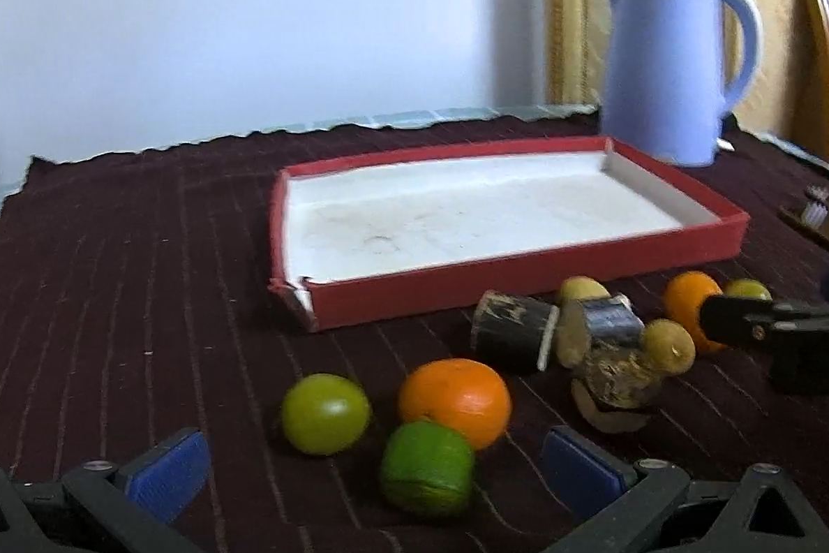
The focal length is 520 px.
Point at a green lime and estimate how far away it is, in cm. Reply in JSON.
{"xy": [325, 410], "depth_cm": 19.9}
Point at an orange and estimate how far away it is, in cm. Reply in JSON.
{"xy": [460, 395], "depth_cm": 19.1}
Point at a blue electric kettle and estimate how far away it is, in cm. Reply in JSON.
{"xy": [666, 92], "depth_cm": 48.5}
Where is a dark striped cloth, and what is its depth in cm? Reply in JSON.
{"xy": [111, 313], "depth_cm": 31.3}
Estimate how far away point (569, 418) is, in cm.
21.5
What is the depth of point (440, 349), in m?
0.264
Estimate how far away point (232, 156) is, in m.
0.593
